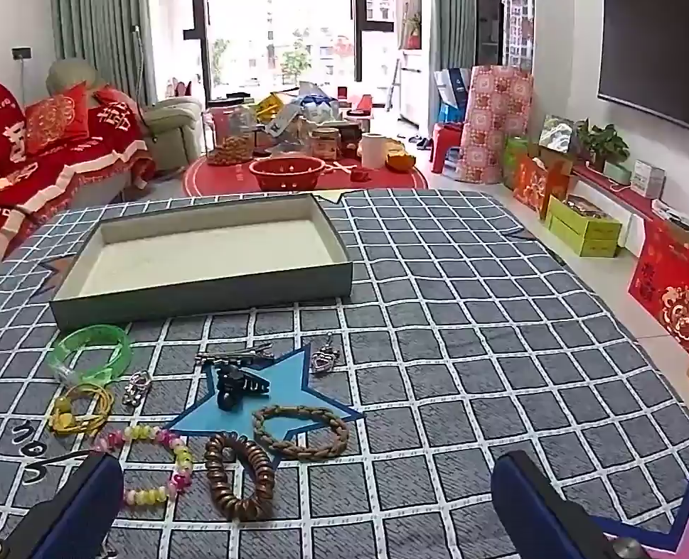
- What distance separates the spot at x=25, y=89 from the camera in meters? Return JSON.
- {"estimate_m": 2.23}
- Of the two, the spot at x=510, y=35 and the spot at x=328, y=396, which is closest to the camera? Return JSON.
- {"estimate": "spot at x=328, y=396"}
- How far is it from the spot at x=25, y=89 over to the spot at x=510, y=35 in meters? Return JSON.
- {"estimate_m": 3.34}
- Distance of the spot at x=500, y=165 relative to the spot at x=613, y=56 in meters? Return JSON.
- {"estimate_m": 1.07}
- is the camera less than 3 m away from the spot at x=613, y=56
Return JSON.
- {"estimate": true}
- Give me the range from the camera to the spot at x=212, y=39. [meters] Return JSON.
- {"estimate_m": 4.14}
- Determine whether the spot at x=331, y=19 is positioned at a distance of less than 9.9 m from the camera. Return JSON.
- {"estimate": true}
